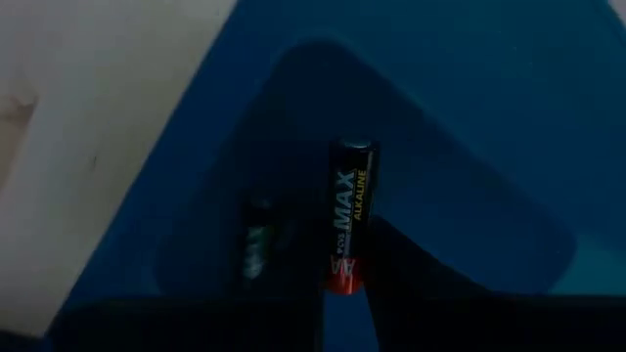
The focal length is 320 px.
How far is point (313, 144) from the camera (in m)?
0.11
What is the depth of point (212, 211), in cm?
10.9
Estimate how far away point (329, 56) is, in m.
0.10
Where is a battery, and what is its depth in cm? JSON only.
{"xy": [353, 153], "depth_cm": 8.0}
